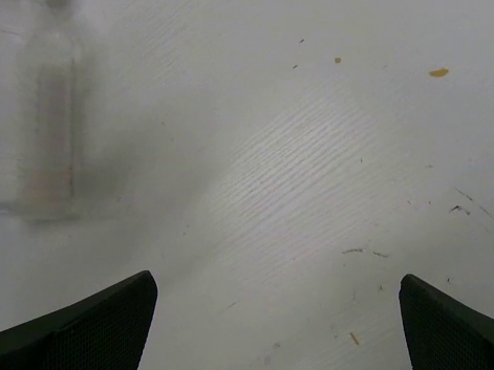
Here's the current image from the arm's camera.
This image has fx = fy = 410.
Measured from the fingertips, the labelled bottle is 33.9 centimetres away.
